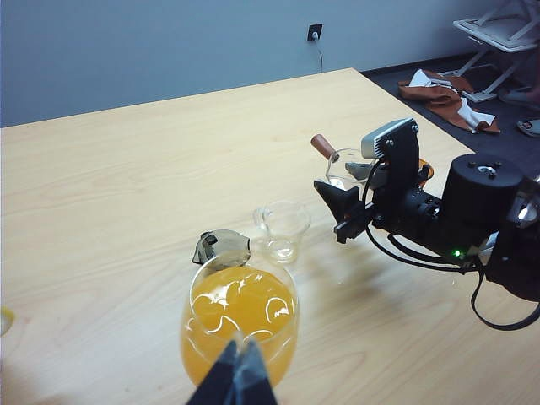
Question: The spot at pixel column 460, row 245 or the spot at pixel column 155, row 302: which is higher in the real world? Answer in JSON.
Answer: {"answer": "spot at pixel column 460, row 245"}

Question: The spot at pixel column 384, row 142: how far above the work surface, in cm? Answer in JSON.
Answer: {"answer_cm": 17.9}

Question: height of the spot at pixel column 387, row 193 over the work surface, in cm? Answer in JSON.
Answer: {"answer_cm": 12.0}

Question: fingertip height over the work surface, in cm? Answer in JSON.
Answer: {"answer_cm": 29.9}

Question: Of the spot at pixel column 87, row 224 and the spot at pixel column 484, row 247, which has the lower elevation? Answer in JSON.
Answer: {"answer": "spot at pixel column 87, row 224"}

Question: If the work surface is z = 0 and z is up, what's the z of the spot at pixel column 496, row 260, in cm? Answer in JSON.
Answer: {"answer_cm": 12.9}

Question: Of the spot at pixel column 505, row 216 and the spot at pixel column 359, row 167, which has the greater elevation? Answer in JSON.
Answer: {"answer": "spot at pixel column 505, row 216"}

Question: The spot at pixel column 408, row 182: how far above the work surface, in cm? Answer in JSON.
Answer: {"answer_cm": 13.2}

